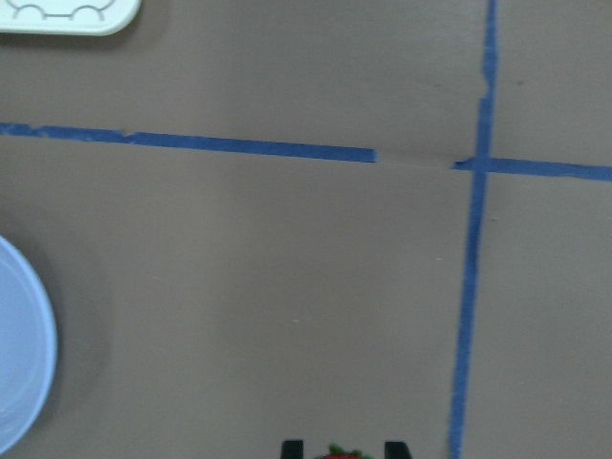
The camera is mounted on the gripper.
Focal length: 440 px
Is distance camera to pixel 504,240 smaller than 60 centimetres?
yes
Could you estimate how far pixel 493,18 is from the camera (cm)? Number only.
30.1
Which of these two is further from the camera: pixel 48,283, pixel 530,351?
pixel 48,283
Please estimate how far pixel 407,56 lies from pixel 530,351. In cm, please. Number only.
22.1
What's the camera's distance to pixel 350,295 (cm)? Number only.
32.0
